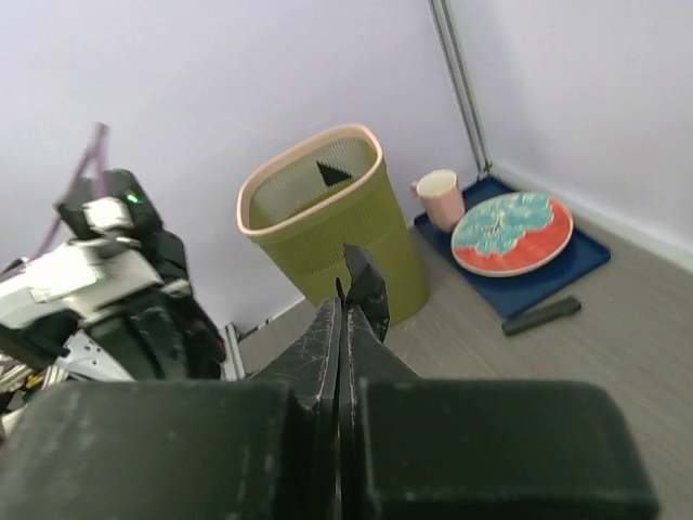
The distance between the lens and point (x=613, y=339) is 59.8 cm.
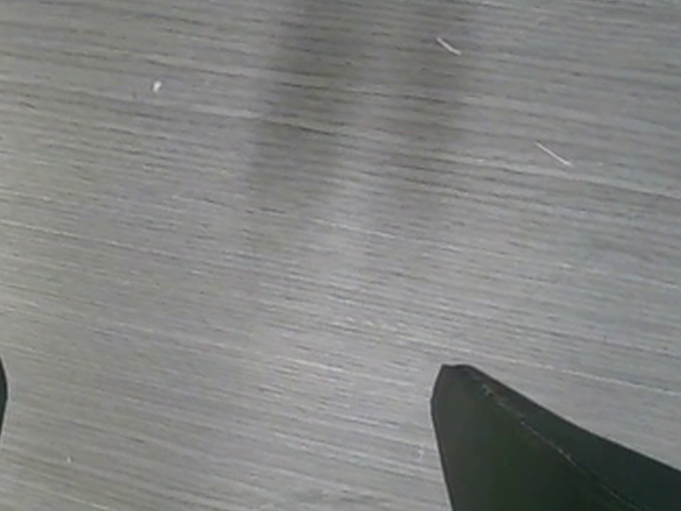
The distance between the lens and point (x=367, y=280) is 28.4 cm.
